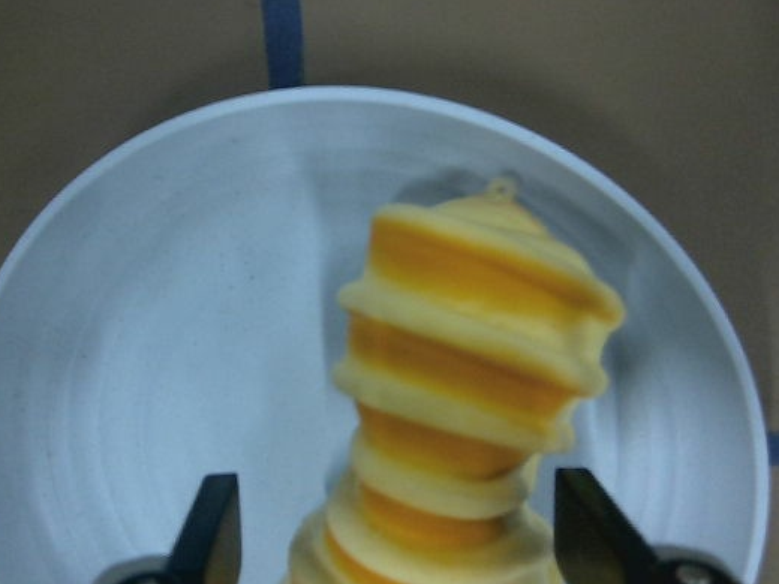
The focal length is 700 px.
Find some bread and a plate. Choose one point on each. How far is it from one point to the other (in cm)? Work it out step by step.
Bread: pixel (475, 339), depth ~ 14.1 cm
Plate: pixel (161, 339), depth ~ 19.6 cm
Difference across the image ~ 7.8 cm
Depth difference = 19.6 - 14.1 = 5.5 cm
Distance = sqrt(difference across the image**2 + depth difference**2) = sqrt(7.8**2 + 5.5**2) = 9.5 cm
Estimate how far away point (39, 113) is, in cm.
19.3
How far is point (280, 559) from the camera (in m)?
0.206
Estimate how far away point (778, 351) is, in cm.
18.1
